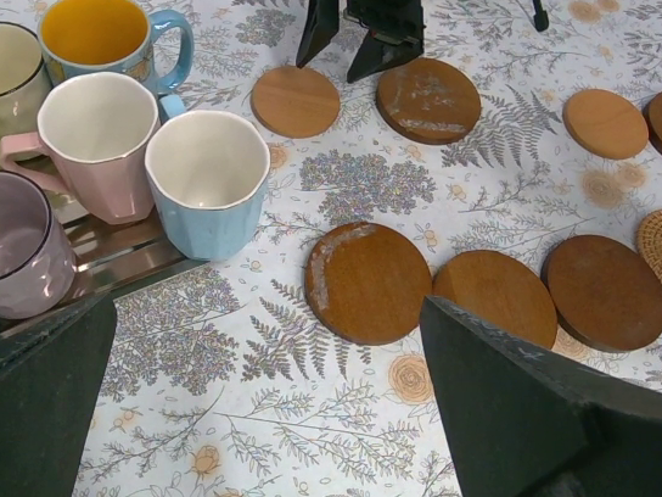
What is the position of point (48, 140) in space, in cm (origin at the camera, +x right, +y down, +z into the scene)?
(-19.5, -7.4, 33.9)

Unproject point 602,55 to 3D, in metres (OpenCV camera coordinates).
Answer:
(0.316, -0.226, 0.644)

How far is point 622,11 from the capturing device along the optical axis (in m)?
0.69

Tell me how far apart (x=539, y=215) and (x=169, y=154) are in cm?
35.6

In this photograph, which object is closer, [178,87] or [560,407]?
[560,407]

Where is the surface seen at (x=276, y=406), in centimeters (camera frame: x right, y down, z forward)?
(-4.3, 12.1, 40.2)

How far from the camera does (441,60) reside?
59.6 centimetres

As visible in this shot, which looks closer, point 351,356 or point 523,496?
point 523,496

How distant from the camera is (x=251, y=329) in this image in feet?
1.39

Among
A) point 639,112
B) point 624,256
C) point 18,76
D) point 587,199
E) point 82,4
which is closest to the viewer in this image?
point 82,4

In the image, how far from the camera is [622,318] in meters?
0.48

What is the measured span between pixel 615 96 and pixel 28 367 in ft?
2.17

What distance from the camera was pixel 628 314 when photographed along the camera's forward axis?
482mm

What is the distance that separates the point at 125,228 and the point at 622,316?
1.433 feet

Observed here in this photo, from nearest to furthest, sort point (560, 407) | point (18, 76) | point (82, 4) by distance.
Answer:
point (560, 407) → point (82, 4) → point (18, 76)

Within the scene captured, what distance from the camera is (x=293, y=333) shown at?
1.409 feet

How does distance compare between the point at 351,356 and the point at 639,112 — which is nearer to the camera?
the point at 351,356

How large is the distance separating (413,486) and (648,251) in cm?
32.0

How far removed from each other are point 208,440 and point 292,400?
0.230 feet

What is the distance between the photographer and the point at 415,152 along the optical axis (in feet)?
1.75

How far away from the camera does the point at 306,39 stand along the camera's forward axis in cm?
47.7

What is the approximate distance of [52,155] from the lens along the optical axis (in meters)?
0.34

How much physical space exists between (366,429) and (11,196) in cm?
31.9
